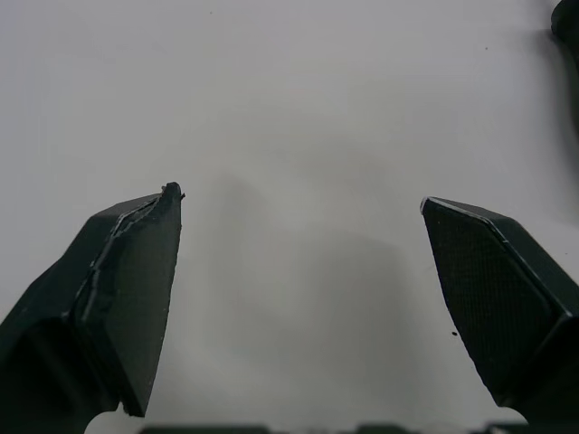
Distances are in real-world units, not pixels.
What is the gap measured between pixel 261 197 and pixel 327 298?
0.044 metres

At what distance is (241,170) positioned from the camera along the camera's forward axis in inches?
5.33

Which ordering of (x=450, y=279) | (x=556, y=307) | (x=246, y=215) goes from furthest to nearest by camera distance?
(x=246, y=215)
(x=450, y=279)
(x=556, y=307)

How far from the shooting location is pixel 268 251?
0.386 feet

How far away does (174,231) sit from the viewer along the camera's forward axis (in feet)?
0.303

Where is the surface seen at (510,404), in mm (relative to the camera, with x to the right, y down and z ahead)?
(42, 36, 66)

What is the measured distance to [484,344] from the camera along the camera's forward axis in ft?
0.234

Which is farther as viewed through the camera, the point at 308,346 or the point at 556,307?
the point at 308,346

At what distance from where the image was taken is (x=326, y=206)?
0.122 metres

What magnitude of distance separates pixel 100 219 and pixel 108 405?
0.034m

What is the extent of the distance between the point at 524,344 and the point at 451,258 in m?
0.026

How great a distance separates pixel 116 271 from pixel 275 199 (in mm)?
73

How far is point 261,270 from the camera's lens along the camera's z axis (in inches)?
4.51

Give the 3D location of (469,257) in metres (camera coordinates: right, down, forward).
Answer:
(0.039, 0.009, 0.075)

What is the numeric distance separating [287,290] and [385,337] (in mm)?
33

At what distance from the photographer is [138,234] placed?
0.227 feet

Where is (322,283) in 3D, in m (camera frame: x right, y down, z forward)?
(0.010, 0.021, 0.109)

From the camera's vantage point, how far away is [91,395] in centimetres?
6.1

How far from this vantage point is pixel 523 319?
0.061 metres

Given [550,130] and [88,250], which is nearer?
[88,250]

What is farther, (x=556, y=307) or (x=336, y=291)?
(x=336, y=291)

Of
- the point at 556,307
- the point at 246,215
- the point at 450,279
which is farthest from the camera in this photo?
the point at 246,215
